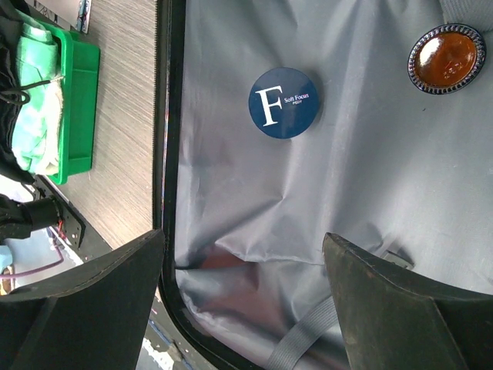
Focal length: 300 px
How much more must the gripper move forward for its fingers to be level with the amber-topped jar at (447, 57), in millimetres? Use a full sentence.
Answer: Measured along the approach axis, the fingertips are short of the amber-topped jar at (447, 57) by 121 millimetres.
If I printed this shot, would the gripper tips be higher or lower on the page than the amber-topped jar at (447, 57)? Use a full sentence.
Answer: In the shot, the gripper tips appear lower than the amber-topped jar at (447, 57).
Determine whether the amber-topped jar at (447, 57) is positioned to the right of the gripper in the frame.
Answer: yes
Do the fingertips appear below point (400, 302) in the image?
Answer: No.
